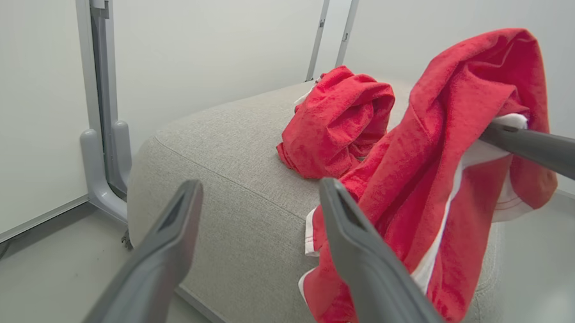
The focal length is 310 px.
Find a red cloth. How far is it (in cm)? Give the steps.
Pixel: (331, 134)
Opposite edges: (296, 171), (374, 80)
Size in pixels = √((374 - 296)² + (171 - 80)²) = 120 px
Real size ≈ 14.2 cm
Distance from the camera = focal length × real size / size in pixels = 310 × 14.2 / 120 = 36.7 cm
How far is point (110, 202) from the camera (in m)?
0.739
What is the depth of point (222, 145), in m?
0.462
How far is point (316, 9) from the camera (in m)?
1.354
